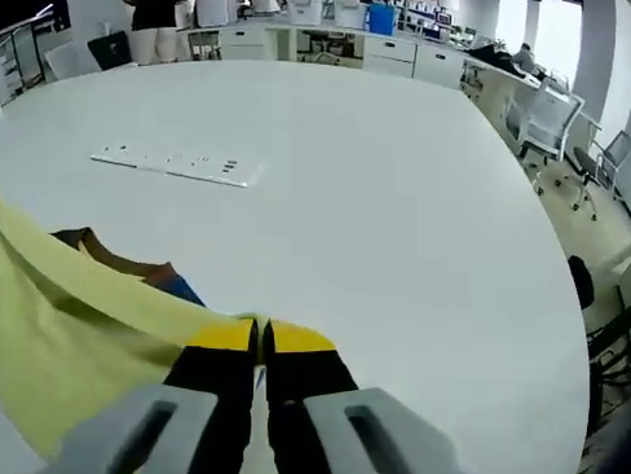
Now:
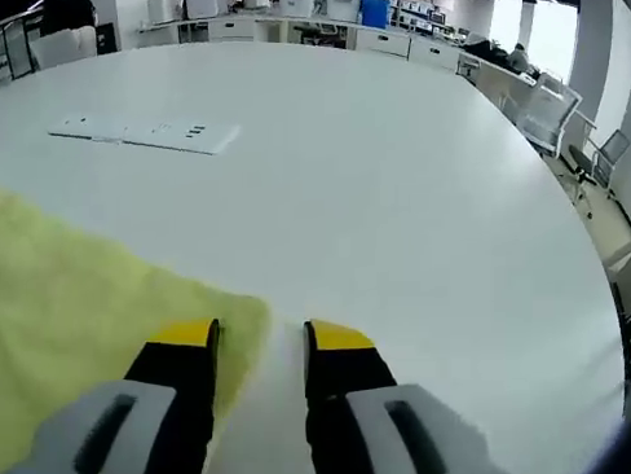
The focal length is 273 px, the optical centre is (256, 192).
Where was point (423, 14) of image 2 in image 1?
[430, 14]
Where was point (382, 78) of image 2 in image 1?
[385, 102]
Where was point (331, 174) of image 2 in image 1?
[337, 204]
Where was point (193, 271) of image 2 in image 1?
[241, 281]
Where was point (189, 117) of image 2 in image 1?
[219, 147]
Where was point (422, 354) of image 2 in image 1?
[395, 336]
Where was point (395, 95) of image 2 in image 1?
[395, 121]
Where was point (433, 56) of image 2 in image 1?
[439, 62]
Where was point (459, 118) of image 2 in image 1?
[452, 141]
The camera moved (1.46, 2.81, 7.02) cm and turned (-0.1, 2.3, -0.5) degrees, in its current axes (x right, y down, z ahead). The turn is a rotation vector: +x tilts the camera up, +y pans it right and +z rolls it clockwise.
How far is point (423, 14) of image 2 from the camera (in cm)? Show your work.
Same point in image 1: (430, 14)
Lens distortion: too large to triangulate
Depth by eye ≈ 367.7 cm
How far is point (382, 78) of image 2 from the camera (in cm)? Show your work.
Same point in image 1: (385, 102)
Lens distortion: too large to triangulate
Depth by eye ≈ 45.0 cm
